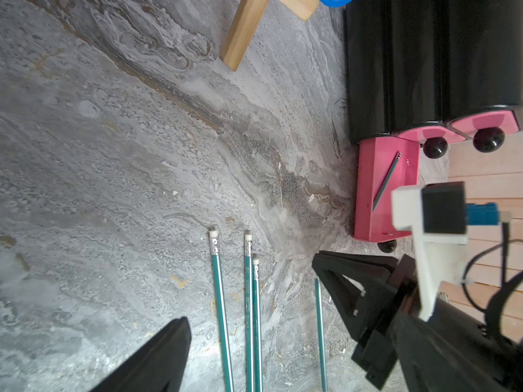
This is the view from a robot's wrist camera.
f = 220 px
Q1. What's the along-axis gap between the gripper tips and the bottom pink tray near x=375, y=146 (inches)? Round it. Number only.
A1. 9

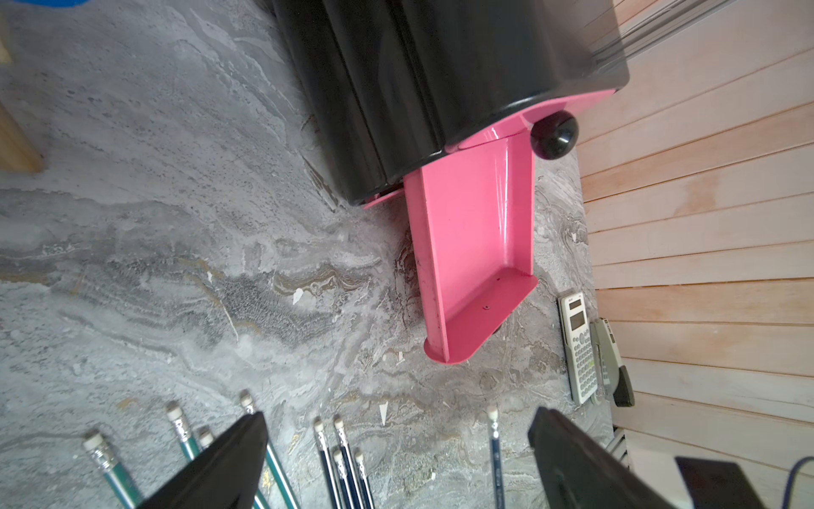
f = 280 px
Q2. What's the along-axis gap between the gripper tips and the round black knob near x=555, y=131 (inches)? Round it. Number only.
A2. 6

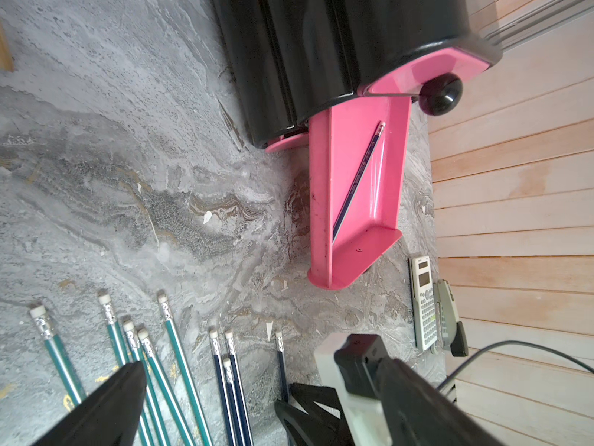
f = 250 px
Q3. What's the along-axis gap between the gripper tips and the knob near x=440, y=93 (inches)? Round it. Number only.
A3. 6

